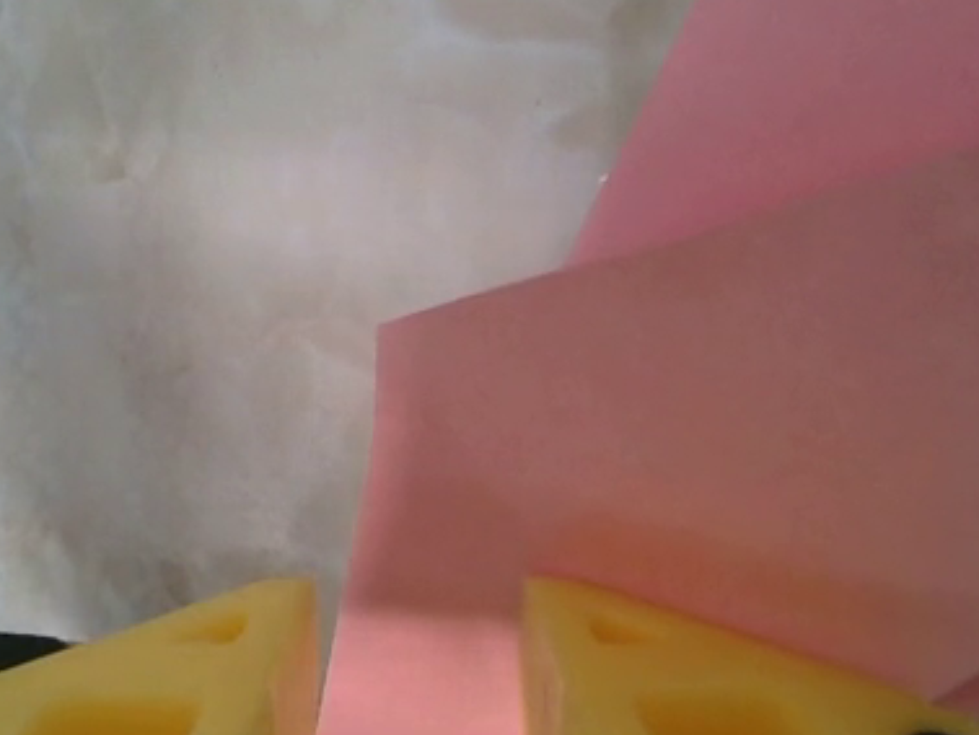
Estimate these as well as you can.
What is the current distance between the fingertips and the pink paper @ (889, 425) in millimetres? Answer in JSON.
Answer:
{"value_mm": 44}
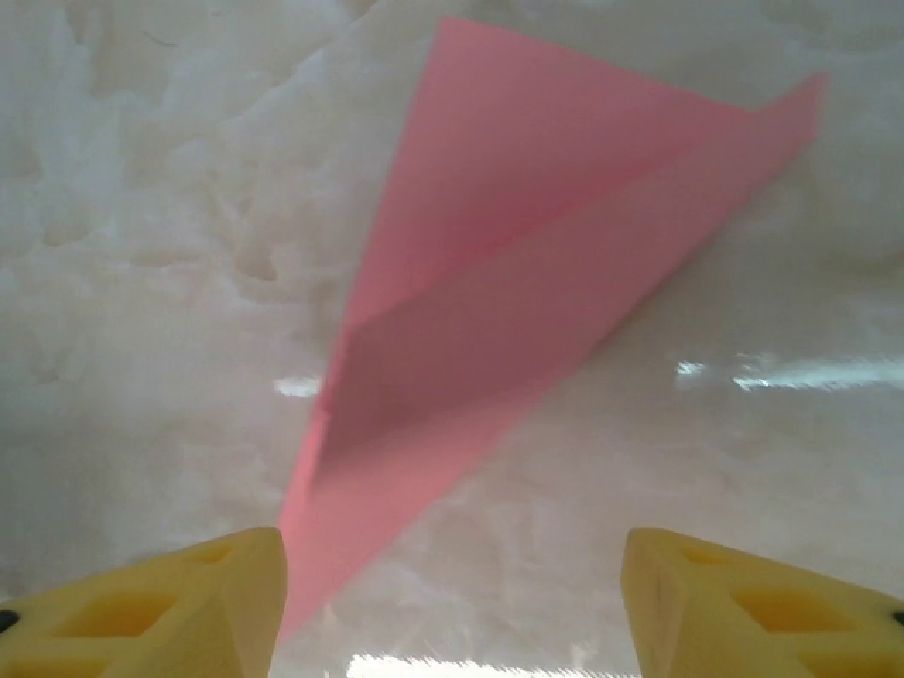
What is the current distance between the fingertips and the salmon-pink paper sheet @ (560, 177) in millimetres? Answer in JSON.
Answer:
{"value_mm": 91}
